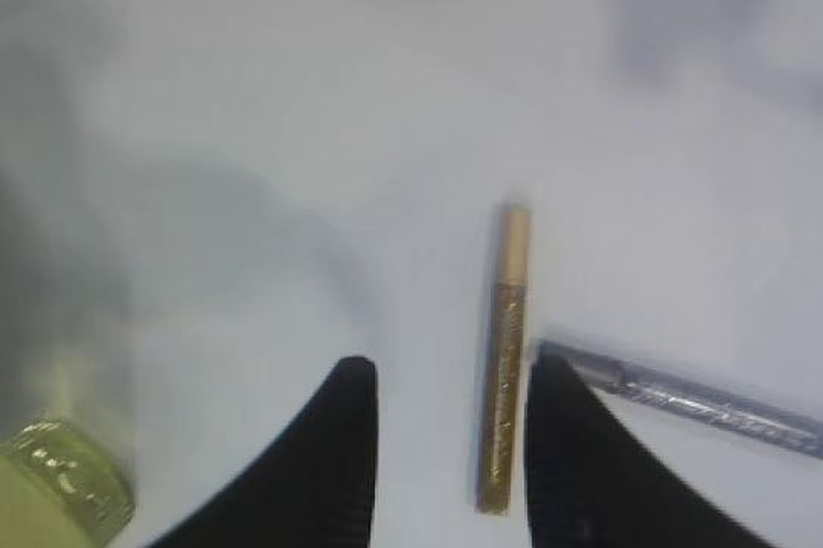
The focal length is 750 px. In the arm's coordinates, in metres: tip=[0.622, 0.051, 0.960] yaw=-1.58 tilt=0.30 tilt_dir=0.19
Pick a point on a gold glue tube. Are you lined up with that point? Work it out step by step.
Gold glue tube: at (506, 323)
Going straight down, the gripper lands at: (473, 254)
Gap right in the image ≈ 0.014 m
Gap up in the image ≈ -0.026 m
Image right, in the arm's axes = (cos(yaw), sin(yaw)) = (cos(-1.58), sin(-1.58)) = (-0.009, -1.000)
Image up, in the arm's axes = (-sin(yaw), cos(yaw)) = (1.000, -0.009)
Move = gap right × image right + gap up × image up = 0.014 × (-0.009, -1.000) + (-0.026) × (1.000, -0.009) = (-0.026, -0.014) m
Goal = tip + move = (0.622, 0.051) + (-0.026, -0.014) = (0.596, 0.037) m
Distance to move = √((-0.026)² + (-0.014)²) = 0.030 m
Lined up (within 0.02 m)? 0.030 ≥ 0.02, so no
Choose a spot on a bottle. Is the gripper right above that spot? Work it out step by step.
Bottle: at (38, 506)
Going straight down, the gripper lands at: (473, 254)
Gap right in the image ≈ -0.152 m
Gap up in the image ≈ -0.085 m
Image right, in the arm's axes = (cos(yaw), sin(yaw)) = (cos(-1.58), sin(-1.58)) = (-0.009, -1.000)
Image up, in the arm's axes = (-sin(yaw), cos(yaw)) = (1.000, -0.009)
Move = gap right × image right + gap up × image up = -0.152 × (-0.009, -1.000) + (-0.085) × (1.000, -0.009) = (-0.084, 0.153) m
Goal = tip + move = (0.622, 0.051) + (-0.084, 0.153) = (0.538, 0.204) m
Distance to move = √((-0.084)² + 0.153²) = 0.175 m
Lined up (within 0.02 m)? 0.175 ≥ 0.02, so no
